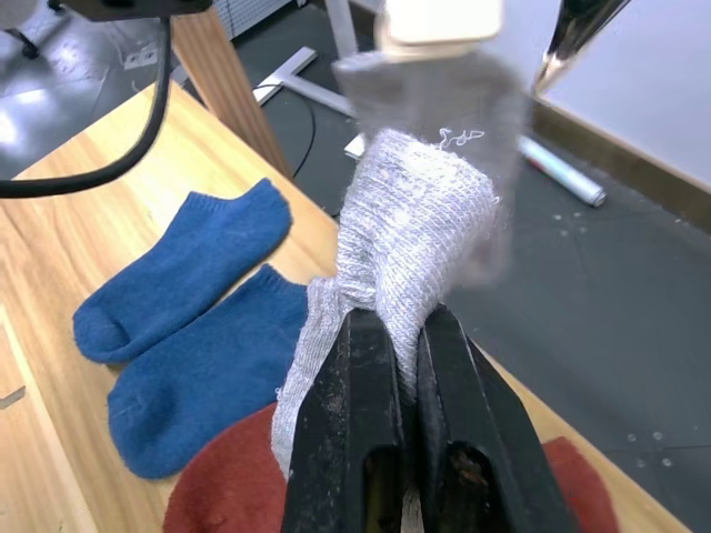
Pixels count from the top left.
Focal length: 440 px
For this photo, is pixel (257, 184) or pixel (136, 412) closer to the camera? pixel (136, 412)
From where the camera sits, does pixel (342, 249) lie nearer than pixel (263, 341)? yep
